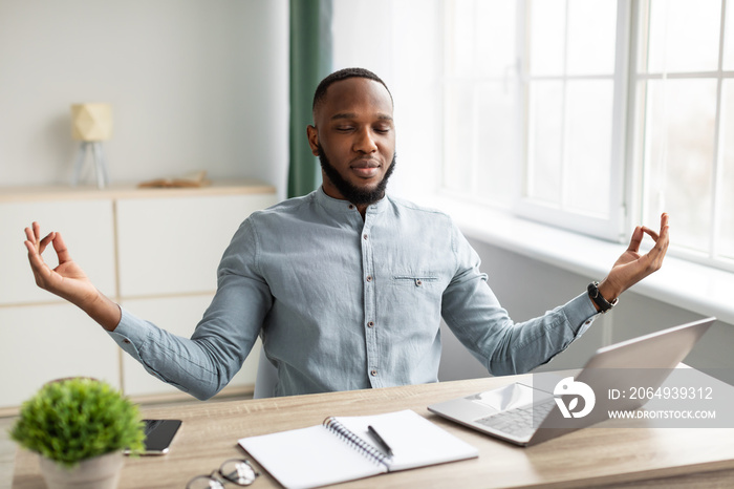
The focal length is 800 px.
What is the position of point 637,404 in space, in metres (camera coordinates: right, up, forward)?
(0.48, -0.29, 1.43)

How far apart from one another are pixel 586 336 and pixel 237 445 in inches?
53.5

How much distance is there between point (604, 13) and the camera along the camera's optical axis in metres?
2.55

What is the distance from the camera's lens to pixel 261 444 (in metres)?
1.27

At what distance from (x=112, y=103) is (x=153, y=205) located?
0.67m

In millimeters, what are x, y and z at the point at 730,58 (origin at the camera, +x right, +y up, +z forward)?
(943, 483, 2070)

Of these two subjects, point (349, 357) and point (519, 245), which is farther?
point (519, 245)

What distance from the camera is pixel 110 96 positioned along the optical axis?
12.6 ft

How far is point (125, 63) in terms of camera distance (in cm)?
386

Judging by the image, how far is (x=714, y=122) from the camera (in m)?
2.15

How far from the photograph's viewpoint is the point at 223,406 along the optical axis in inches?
57.7

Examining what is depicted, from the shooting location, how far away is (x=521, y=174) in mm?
3068

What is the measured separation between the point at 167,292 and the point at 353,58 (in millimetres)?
1334

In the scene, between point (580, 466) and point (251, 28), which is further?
point (251, 28)

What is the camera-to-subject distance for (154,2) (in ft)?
12.6

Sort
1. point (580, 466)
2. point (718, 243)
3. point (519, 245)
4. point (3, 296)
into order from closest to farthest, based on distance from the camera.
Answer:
1. point (580, 466)
2. point (718, 243)
3. point (519, 245)
4. point (3, 296)

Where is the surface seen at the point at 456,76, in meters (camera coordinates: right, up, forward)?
(0.41, 0.77, 3.65)

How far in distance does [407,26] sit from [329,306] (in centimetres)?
227

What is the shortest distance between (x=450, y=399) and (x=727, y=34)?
4.22 ft

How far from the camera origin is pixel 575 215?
2.73m

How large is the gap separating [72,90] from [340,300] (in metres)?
2.59

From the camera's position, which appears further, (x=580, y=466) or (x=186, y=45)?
(x=186, y=45)

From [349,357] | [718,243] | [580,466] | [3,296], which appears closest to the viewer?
[580,466]
